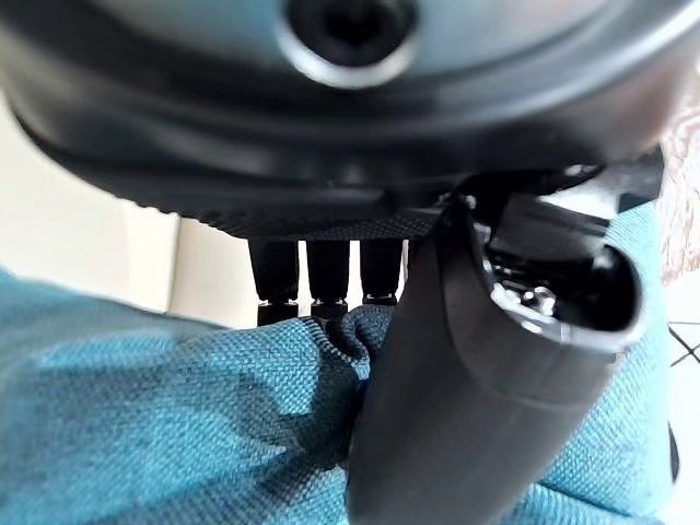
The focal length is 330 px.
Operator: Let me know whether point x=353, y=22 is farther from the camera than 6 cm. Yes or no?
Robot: No.
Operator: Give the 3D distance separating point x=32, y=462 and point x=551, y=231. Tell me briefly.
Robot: About 13.5 cm.
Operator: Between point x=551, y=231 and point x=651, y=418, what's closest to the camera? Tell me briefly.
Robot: It's point x=551, y=231.
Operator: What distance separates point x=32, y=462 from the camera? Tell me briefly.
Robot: 8.2 cm, roughly.
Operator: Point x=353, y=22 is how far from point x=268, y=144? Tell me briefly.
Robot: ~2.2 cm
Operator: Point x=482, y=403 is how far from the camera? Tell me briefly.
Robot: Its depth is about 7.0 cm.
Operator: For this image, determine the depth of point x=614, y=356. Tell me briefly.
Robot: I'd say 6.2 cm.
